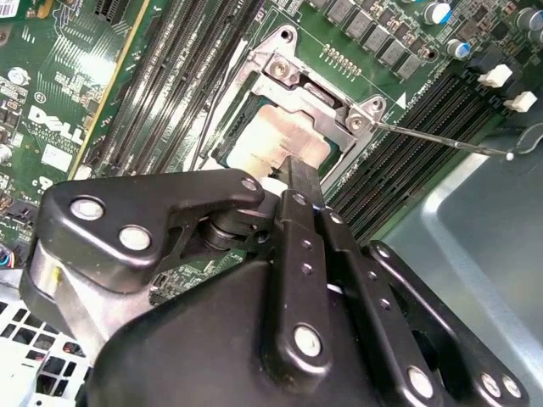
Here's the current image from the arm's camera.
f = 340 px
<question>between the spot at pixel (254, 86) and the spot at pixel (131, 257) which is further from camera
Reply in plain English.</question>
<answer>The spot at pixel (254, 86) sits farther back.</answer>
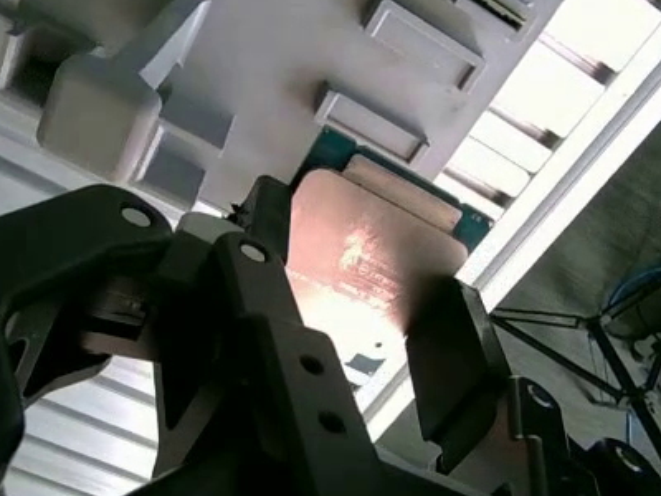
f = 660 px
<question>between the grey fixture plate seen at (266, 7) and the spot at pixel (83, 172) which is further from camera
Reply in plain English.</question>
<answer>The spot at pixel (83, 172) sits farther back.</answer>
